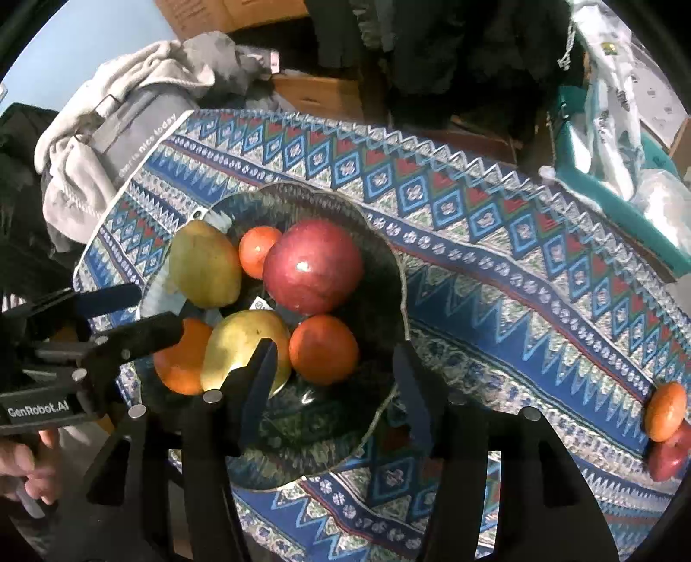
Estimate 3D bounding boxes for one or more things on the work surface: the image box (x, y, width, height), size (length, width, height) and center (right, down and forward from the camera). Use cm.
red apple: [263, 219, 100, 96], [6.4, 5.0, 5.1], [-1.8, -0.3, 18.1] cm

